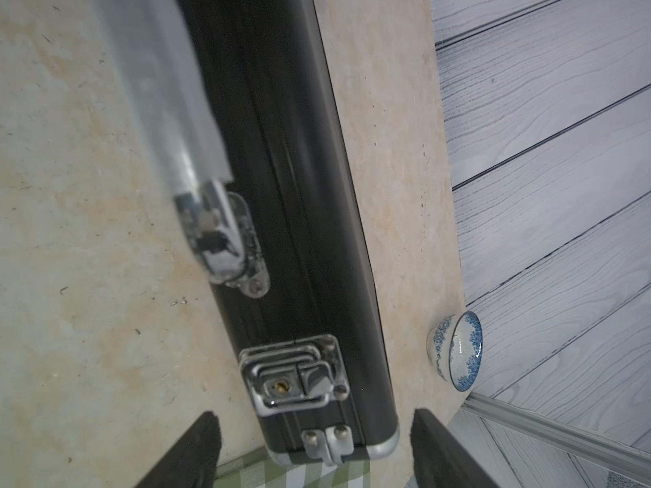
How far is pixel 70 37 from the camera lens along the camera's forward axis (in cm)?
18.3

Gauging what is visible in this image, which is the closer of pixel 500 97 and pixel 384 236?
pixel 384 236

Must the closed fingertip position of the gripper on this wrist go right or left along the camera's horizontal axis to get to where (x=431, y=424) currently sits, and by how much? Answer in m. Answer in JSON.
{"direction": "right", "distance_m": 0.033}

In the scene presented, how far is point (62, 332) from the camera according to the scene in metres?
0.173

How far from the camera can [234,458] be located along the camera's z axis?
0.237 meters

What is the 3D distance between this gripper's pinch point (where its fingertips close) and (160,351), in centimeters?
17.5

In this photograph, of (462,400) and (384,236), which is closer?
(384,236)

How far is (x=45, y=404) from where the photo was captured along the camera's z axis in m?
0.166

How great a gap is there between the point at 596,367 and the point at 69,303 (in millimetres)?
684

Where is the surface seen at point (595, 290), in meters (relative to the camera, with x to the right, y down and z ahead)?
(0.417, 0.068, 0.430)

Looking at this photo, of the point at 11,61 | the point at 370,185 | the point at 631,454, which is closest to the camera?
the point at 11,61

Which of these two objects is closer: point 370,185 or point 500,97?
point 370,185

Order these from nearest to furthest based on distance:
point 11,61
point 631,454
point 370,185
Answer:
point 11,61, point 370,185, point 631,454

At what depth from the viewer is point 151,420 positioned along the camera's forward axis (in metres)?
0.201

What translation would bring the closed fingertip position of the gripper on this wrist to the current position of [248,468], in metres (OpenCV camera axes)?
(-0.068, 0.134, 0.143)

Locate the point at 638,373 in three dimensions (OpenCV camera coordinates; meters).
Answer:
(0.473, 0.182, 0.415)

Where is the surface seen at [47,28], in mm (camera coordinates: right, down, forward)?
(-177, -128, 177)

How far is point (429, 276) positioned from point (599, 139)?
286 mm

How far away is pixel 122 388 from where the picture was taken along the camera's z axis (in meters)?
0.191

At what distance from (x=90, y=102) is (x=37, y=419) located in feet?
0.649

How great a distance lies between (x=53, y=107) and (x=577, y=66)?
586mm

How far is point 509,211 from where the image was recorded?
0.481 metres

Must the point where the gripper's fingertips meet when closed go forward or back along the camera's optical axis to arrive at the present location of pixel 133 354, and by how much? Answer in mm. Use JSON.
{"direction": "forward", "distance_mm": 105}

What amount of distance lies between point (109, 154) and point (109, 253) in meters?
0.066

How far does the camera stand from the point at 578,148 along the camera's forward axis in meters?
0.413

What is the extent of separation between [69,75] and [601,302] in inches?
26.38

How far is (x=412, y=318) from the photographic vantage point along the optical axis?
423 mm
